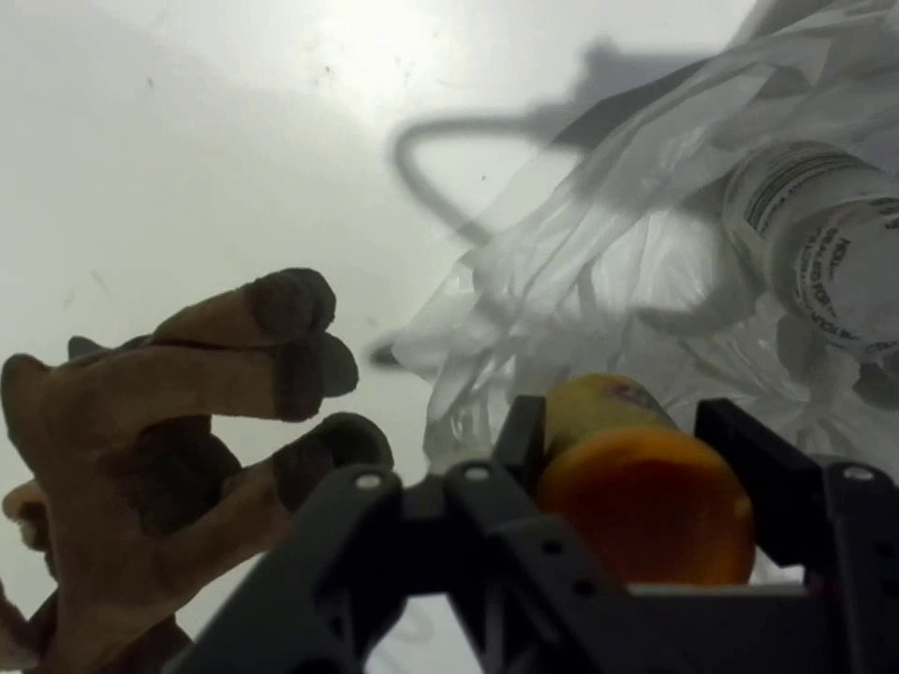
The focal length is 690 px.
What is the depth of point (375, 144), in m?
0.255
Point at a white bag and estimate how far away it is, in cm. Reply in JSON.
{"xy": [609, 288], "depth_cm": 26.5}
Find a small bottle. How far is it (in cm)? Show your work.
Position in the image: (854, 254)
Opposite edges: (789, 310), (895, 181)
Apparent size = √((895 - 789)² + (310 - 181)²) = 167 px
Physical size ≈ 4.2 cm
Depth = focal length · physical size / apparent size = 690 · 4.2 / 167 = 17.4 cm
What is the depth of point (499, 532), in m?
0.103
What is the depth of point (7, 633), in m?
0.261
